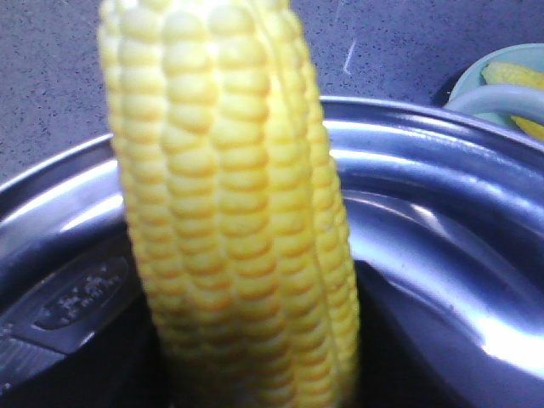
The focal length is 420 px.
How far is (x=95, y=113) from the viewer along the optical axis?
27.2 cm

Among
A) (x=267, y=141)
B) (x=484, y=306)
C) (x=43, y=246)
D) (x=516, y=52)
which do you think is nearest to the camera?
(x=267, y=141)

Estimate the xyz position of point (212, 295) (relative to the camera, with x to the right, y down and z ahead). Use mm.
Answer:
(-9, 21, 79)

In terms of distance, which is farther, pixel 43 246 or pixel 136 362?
pixel 43 246

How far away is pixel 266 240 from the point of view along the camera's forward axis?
3.00 inches

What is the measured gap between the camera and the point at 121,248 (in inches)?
4.52

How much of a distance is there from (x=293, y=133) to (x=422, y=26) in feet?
1.024

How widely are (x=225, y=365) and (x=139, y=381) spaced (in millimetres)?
17

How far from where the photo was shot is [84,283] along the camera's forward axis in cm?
11.3

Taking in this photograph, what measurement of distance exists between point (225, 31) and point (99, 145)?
53mm

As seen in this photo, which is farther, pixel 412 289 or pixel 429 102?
pixel 429 102

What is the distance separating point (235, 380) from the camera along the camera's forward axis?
0.086 meters

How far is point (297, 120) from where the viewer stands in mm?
77

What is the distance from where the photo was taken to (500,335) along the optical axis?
14.0 cm

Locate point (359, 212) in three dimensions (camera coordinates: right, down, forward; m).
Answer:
(0.032, 0.009, 0.136)

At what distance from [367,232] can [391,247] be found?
0.035 ft

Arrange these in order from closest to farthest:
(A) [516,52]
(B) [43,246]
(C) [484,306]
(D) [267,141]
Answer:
1. (D) [267,141]
2. (B) [43,246]
3. (C) [484,306]
4. (A) [516,52]

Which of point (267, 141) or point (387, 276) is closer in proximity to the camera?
point (267, 141)

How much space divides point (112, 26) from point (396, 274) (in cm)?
12.3

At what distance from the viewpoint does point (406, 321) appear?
8.5 centimetres

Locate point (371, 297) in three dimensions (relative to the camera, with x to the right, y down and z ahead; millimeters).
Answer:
(24, 25, 94)

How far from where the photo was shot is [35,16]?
1.005 ft

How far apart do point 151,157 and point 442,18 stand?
34.5 cm
